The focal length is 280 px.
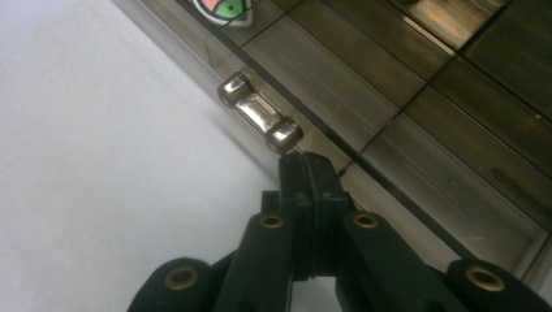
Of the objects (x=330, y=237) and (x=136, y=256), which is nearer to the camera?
(x=330, y=237)

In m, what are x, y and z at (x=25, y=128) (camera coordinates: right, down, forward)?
(-0.105, -0.012, 0.117)

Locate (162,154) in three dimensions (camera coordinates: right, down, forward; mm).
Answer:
(-47, -1, 117)

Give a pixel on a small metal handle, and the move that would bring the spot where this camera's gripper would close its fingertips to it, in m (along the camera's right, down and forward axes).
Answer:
(259, 121), offset (-0.014, -0.018, -0.018)

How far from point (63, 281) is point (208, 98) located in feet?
0.289

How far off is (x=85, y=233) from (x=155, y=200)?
27mm

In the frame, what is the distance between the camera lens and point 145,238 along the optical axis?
0.346ft

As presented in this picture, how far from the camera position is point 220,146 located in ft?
0.390

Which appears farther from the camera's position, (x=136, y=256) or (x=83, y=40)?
(x=83, y=40)

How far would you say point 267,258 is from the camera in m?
0.057

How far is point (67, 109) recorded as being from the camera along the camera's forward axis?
121 mm

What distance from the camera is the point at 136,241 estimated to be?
0.345 feet

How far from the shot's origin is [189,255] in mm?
104

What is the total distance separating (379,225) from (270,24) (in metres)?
0.107

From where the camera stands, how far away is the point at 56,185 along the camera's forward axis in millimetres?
111

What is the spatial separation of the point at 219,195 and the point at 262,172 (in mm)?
19

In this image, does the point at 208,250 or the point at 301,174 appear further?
the point at 208,250

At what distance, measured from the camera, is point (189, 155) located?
0.117 meters
